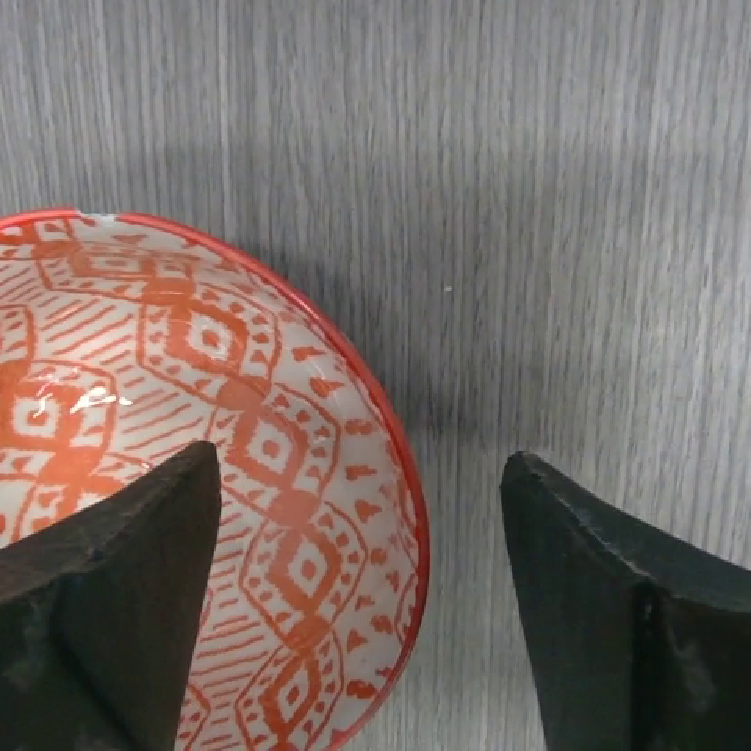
### gripper axis vs the red patterned bowl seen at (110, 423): inside 1 inch? Reply YES or NO.
NO

### How far is the red patterned bowl in front of your fingers, counting only the direction they point? In inches, please. Reply in plain English.
0.6 inches more.

